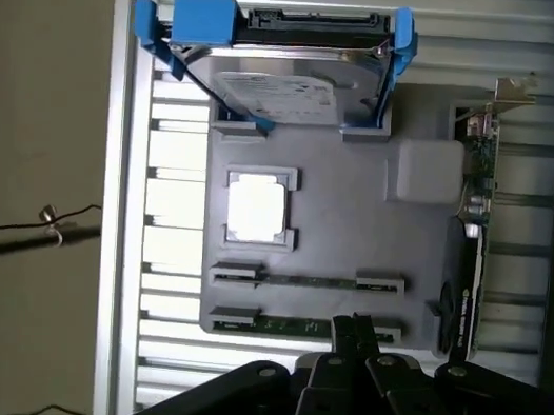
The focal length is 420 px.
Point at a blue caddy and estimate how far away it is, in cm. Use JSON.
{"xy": [198, 20], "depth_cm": 17.1}
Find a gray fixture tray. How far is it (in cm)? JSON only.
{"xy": [341, 241], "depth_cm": 32.3}
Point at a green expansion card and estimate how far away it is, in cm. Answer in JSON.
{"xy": [473, 219], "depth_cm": 25.4}
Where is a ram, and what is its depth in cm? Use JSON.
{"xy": [299, 325], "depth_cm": 31.8}
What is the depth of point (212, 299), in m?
0.333
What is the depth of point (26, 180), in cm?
124.1
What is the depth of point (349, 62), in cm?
18.1
